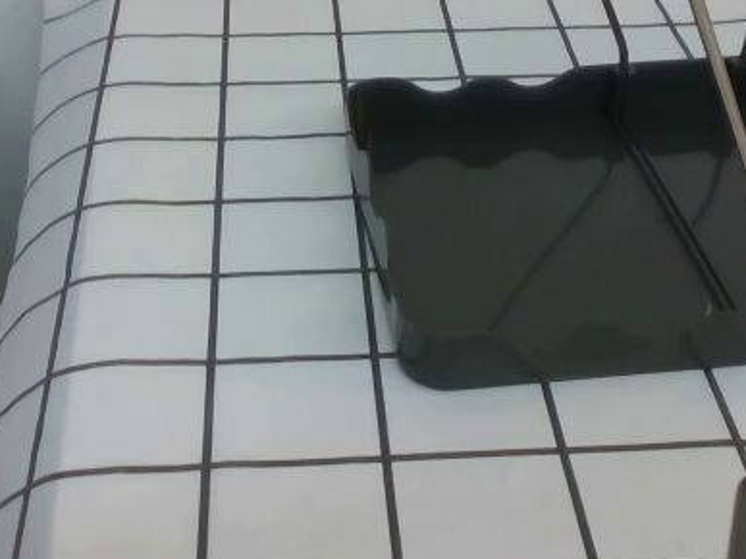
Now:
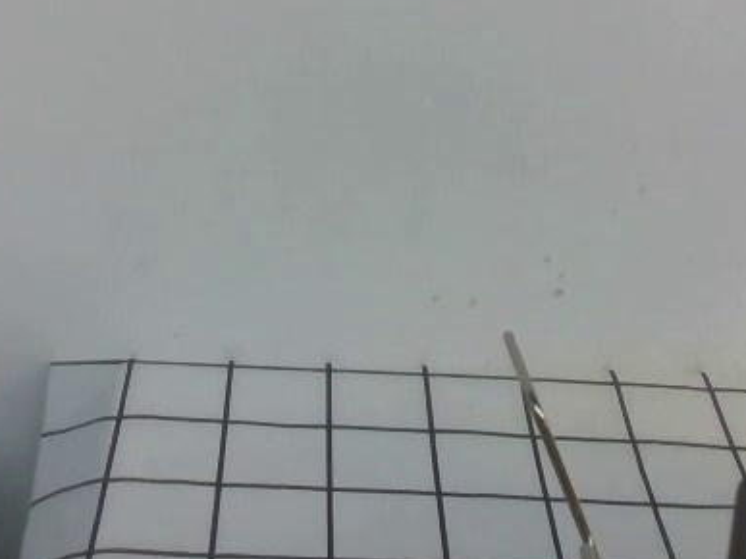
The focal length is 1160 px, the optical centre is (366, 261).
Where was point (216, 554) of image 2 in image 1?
[229, 82]
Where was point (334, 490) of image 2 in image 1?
[343, 34]
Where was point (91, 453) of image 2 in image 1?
[94, 23]
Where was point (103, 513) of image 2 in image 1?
[111, 60]
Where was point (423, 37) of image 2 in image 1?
out of view
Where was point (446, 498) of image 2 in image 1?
[457, 33]
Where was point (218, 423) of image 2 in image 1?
out of view
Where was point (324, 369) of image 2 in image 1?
out of view
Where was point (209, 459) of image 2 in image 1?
[214, 19]
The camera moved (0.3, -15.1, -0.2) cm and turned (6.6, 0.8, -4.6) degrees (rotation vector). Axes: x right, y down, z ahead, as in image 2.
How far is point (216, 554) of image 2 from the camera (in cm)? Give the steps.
Same point in image 1: (229, 82)
Lens distortion: small
Without the rotation = (229, 82) rotated by (-6.6, -0.8, 4.6) degrees = (224, 206)
Disparity in y = 206 - 554 = -348 px
Pixels from centre = 206 - 261 = -55 px
Depth = (focal length * move down - pixels from centre * move ahead) / disparity = (1160 * (-15.1) - (-55) * (-0.2)) / (-348) = (-17516 - 11) / (-348) = -17527 / (-348) = 50.4 cm
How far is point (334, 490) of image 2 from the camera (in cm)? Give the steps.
Same point in image 1: (343, 34)
Lens distortion: small
Without the rotation = (343, 34) rotated by (-6.6, -0.8, 4.6) degrees = (340, 168)
Disparity in y = 168 - 490 = -322 px
Pixels from centre = 168 - 261 = -93 px
Depth = (focal length * move down - pixels from centre * move ahead) / disparity = (1160 * (-15.1) - (-93) * (-0.2)) / (-322) = (-17516 - 18.6) / (-322) = -17534.6 / (-322) = 54.5 cm
